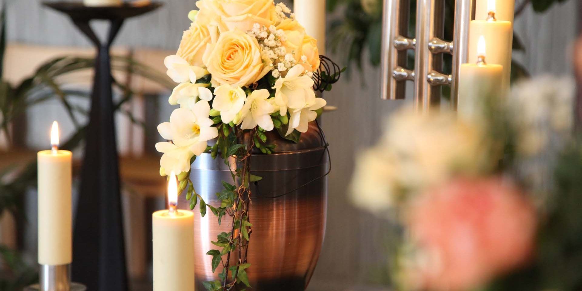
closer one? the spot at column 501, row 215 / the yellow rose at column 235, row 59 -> The spot at column 501, row 215
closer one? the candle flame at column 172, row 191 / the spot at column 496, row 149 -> The spot at column 496, row 149
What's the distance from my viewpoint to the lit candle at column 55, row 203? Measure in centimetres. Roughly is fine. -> 115 cm
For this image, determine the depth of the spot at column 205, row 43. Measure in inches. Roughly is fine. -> 43 in
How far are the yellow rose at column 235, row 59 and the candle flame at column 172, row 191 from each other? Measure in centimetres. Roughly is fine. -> 17 cm
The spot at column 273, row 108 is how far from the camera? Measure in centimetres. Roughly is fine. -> 105 cm
